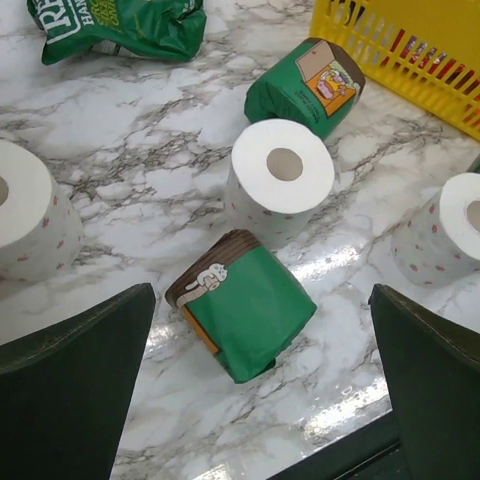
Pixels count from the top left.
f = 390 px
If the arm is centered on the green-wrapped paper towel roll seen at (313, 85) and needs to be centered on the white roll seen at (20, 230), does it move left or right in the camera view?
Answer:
left
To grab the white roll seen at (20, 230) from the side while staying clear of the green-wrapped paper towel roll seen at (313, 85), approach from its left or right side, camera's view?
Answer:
left
